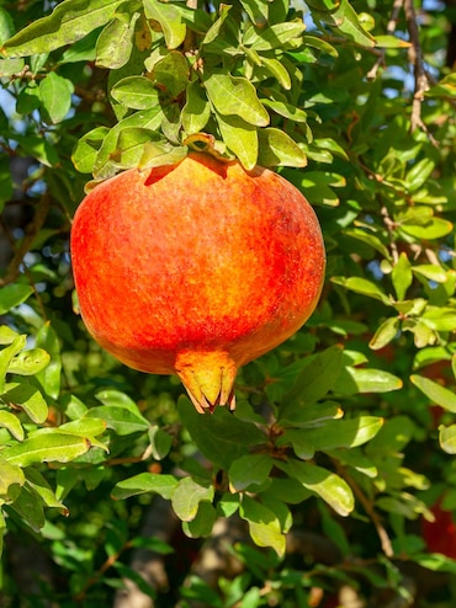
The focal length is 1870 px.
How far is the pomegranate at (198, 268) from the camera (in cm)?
58.1
